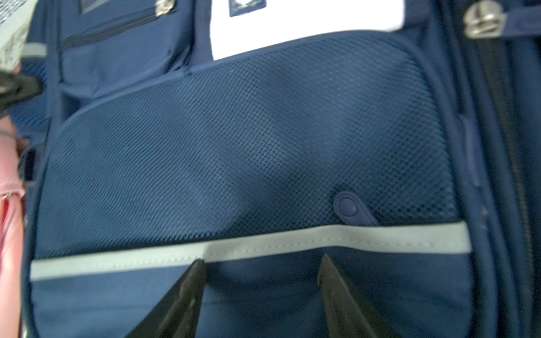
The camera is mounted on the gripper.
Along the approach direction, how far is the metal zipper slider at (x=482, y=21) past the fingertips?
2.8 centimeters
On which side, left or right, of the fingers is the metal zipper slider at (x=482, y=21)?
right
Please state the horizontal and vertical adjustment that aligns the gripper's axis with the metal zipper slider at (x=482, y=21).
right by 8.5 centimeters, up by 10.2 centimeters
